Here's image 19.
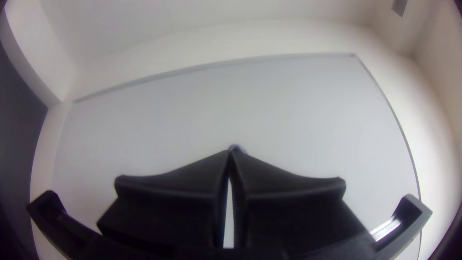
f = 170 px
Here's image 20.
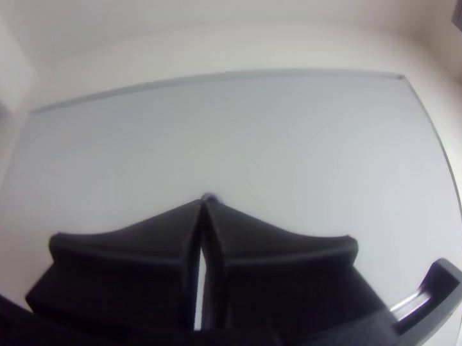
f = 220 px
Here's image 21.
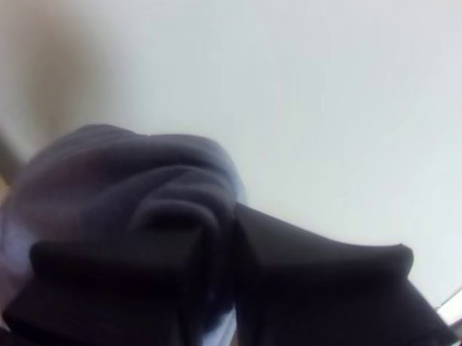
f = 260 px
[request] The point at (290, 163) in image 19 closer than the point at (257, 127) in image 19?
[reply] yes
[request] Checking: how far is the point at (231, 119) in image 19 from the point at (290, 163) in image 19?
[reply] I get 24.7 centimetres.
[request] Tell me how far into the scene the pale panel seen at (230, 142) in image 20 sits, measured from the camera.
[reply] Somewhere near 61.0 centimetres.
